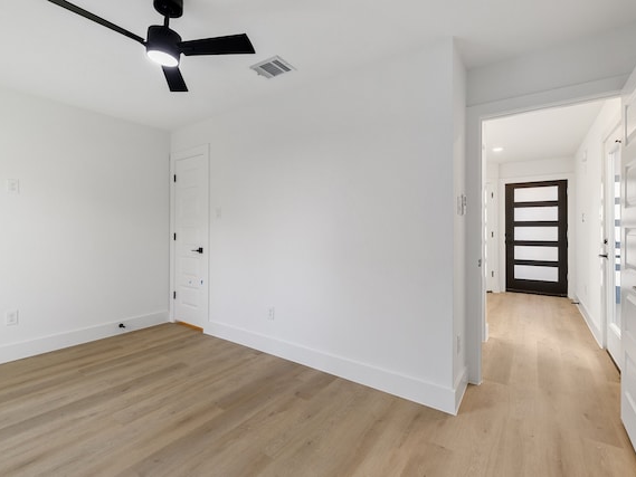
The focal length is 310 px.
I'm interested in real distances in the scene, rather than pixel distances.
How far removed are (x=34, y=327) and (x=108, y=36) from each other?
287 cm

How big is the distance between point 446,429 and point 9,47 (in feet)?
13.2

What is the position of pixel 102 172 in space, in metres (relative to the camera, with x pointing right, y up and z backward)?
(-2.53, 0.77, -3.58)

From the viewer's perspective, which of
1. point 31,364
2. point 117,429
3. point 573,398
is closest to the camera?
point 117,429

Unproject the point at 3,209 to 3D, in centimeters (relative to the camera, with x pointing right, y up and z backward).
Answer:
(-299, 28, -289)

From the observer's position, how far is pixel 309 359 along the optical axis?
2859 mm

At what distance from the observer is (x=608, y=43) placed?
2.10 meters

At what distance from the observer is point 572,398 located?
2360 mm

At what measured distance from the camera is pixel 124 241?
12.5ft

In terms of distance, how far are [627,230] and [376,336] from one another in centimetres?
173

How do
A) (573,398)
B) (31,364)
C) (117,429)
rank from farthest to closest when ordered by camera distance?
(31,364) → (573,398) → (117,429)

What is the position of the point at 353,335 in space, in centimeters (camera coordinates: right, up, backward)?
(30, -82, -263)

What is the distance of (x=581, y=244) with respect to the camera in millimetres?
5145

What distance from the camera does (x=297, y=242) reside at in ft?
9.75

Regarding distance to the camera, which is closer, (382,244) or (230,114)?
(382,244)

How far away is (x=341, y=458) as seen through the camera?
67.7 inches

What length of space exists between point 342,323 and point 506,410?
1289mm

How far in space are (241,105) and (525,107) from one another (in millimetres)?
2619

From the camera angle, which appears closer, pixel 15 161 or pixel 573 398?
pixel 573 398

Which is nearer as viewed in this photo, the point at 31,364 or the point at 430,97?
the point at 430,97

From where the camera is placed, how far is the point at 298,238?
2.96 metres

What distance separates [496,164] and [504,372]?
5008 millimetres

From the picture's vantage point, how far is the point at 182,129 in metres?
4.08
